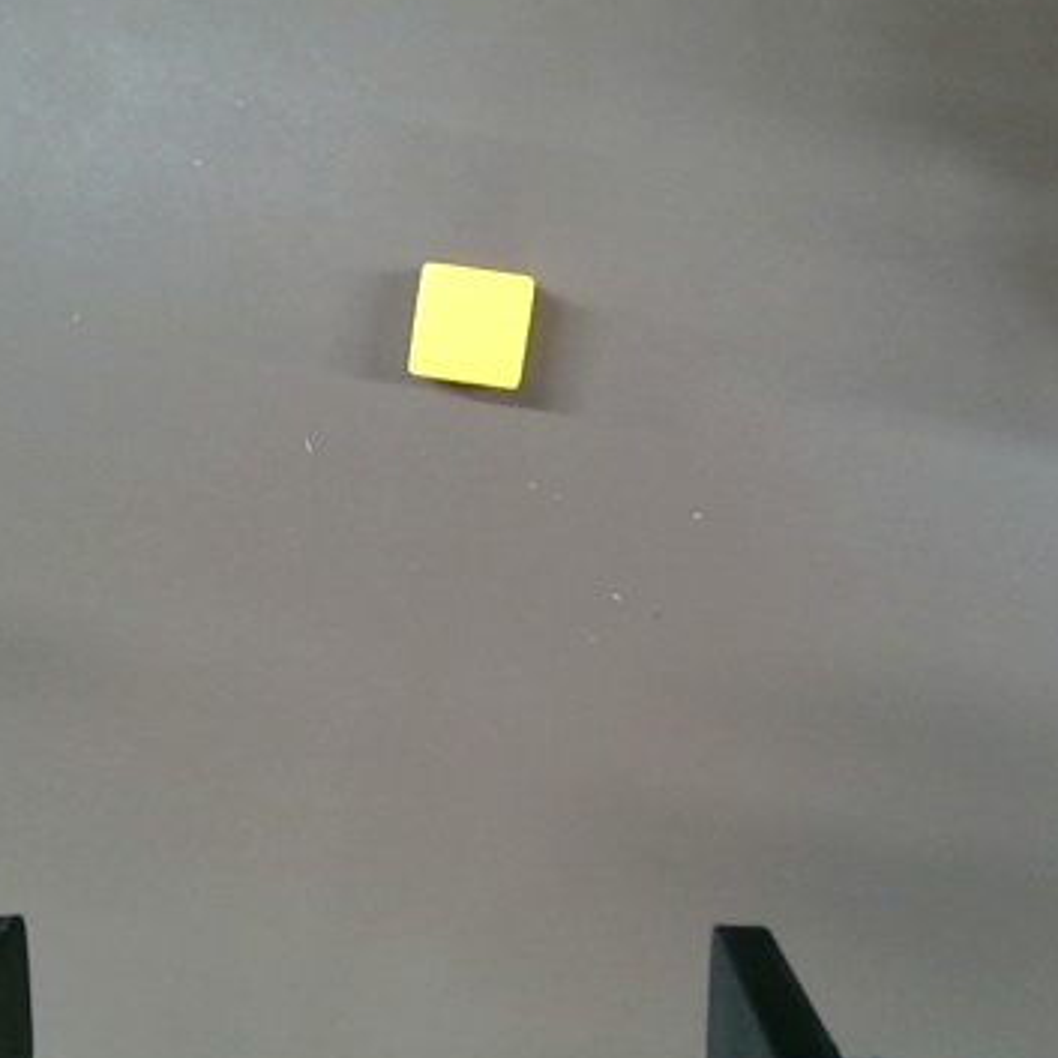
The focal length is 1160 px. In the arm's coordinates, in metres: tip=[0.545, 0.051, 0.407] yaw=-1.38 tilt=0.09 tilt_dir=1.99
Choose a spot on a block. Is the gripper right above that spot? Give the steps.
Block: at (472, 325)
Going straight down, the gripper lands at: (503, 540)
Offset right in the image ≈ -0.011 m
Offset up in the image ≈ 0.101 m
Image right, in the arm's axes = (cos(yaw), sin(yaw)) = (cos(-1.38), sin(-1.38)) = (0.190, -0.982)
Image up, in the arm's axes = (-sin(yaw), cos(yaw)) = (0.982, 0.190)
Move = offset right × image right + offset up × image up = -0.011 × (0.190, -0.982) + 0.101 × (0.982, 0.190) = (0.097, 0.030) m
Goal = tip + move = (0.545, 0.051) + (0.097, 0.030) = (0.642, 0.081) m
Length of the move = √(0.097² + 0.030²) = 0.102 m
Lined up (within 0.02 m)? 0.102 ≥ 0.02, so no
